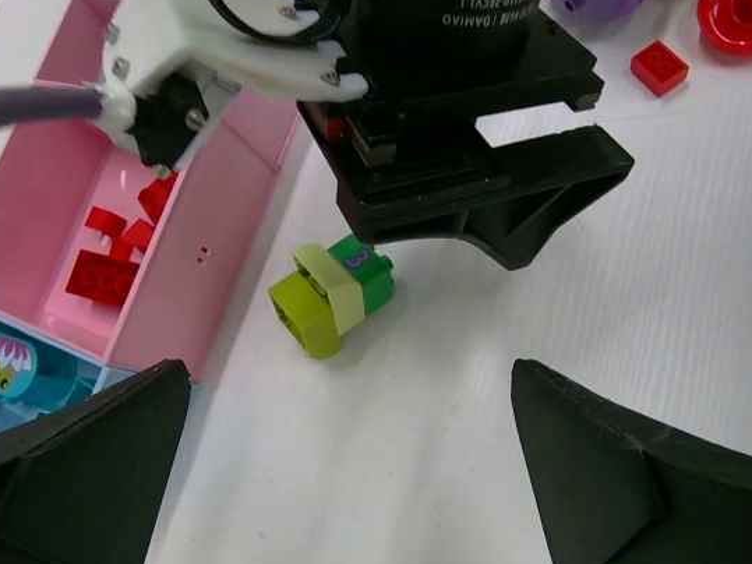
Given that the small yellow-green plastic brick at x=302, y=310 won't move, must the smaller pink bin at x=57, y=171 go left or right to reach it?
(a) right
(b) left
(a) right
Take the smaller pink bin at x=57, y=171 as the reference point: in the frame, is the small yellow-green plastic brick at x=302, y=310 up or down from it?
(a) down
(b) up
(a) down
